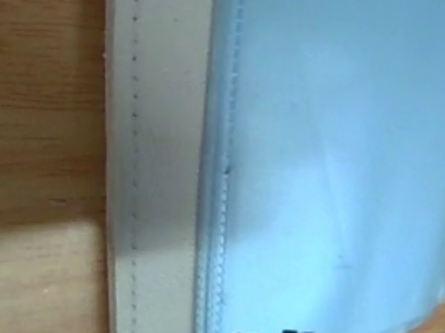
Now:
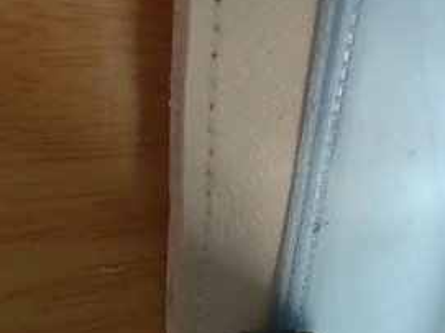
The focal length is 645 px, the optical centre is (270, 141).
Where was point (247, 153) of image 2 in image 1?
[165, 112]
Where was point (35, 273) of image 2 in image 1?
[0, 199]
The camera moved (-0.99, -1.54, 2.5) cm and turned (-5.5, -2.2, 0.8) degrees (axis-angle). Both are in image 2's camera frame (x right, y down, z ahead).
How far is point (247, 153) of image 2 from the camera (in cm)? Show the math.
In image 1: (165, 112)
Lens distortion: small
Without the rotation = (165, 112) rotated by (5.5, 2.2, -0.8) degrees = (189, 51)
Disparity in y = 51 − 153 = -102 px
Pixels from centre = 51 − 141 = -90 px
Depth = (focal length × move down − pixels from centre × move ahead) / disparity = (645 × (-1.54) − (-90) × 2.5) / (-102) = (-993.3 − (-225)) / (-102) = -768.3 / (-102) = 7.5 cm
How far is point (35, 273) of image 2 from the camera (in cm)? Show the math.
In image 1: (0, 199)
Lens distortion: small
Without the rotation = (0, 199) rotated by (5.5, 2.2, -0.8) degrees = (30, 140)
Disparity in y = 140 − 273 = -133 px
Pixels from centre = 140 − 141 = -1 px
Depth = (focal length × move down − pixels from centre × move ahead) / disparity = (645 × (-1.54) − (-1) × 2.5) / (-133) = (-993.3 − (-2.5)) / (-133) = -990.8 / (-133) = 7.4 cm
